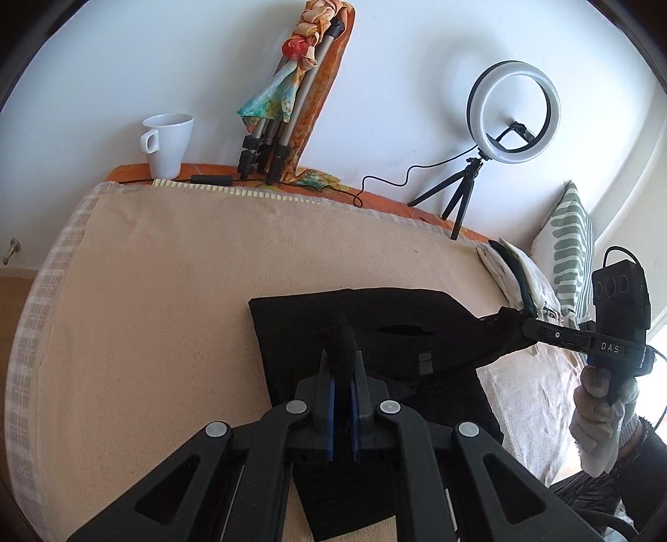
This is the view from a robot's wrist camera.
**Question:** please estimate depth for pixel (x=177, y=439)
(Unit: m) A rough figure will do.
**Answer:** 0.13 meters.

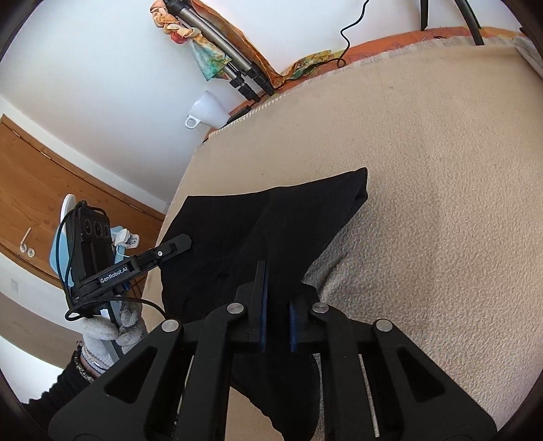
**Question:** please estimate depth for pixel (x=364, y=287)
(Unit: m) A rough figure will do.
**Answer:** 0.12 meters.

